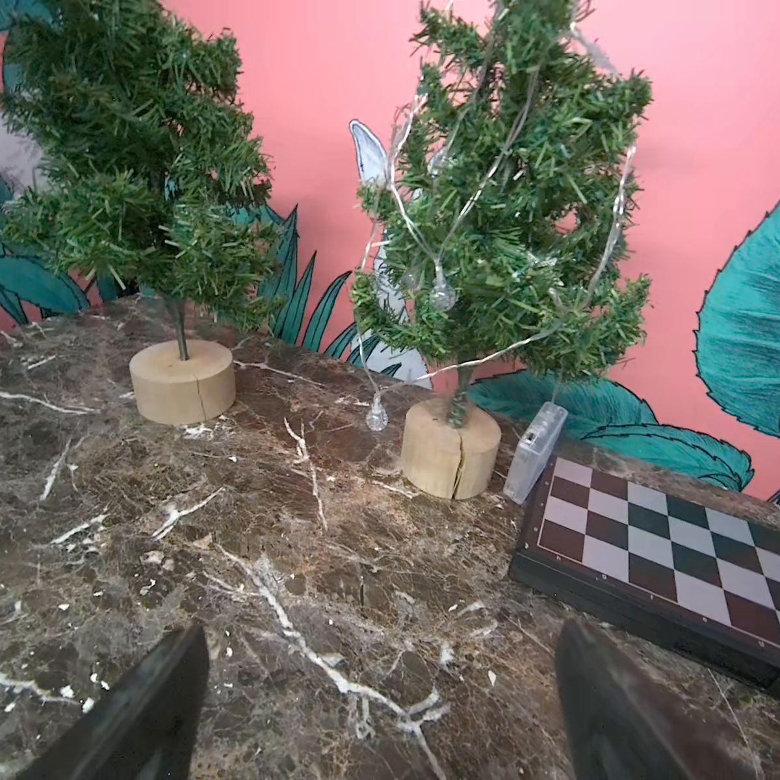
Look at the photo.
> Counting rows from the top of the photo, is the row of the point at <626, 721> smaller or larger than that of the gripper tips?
larger
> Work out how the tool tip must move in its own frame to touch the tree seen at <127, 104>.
19.6cm left, then 12.9cm up, then 33.7cm forward
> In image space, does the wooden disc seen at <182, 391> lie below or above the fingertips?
above
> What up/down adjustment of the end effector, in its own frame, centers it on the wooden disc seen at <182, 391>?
10.9cm down
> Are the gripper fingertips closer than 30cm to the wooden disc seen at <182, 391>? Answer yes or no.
no
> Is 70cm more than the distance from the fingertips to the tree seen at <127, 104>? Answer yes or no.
yes
